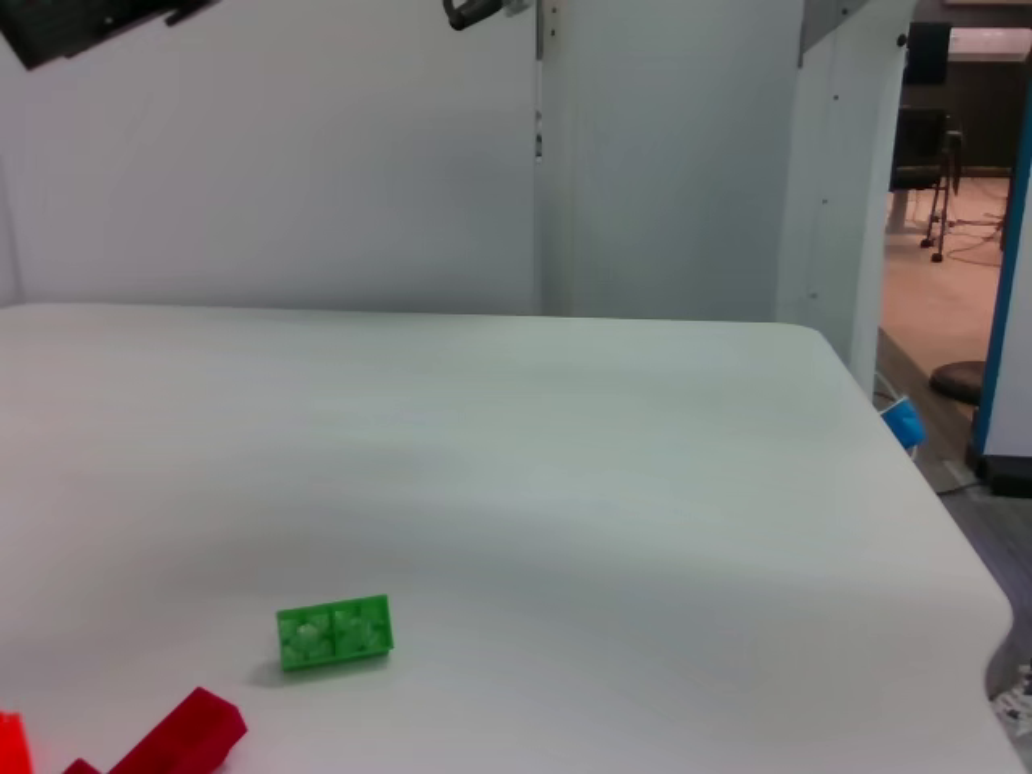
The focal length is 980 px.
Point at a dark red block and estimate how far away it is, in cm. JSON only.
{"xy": [178, 732], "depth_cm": 23.6}
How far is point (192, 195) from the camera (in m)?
0.720
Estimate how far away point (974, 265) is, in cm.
461.6
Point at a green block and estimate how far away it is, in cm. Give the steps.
Position in the image: (334, 631)
Edge pixels: (280, 642), (390, 624)
Size in the image = sqrt((390 - 280)^2 + (642 - 624)^2) = 111 px
Physical size: about 3.1 cm
Distance = focal length * physical size / size in the image = 980 * 3.1 / 111 = 27.4 cm
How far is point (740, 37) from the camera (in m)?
0.681
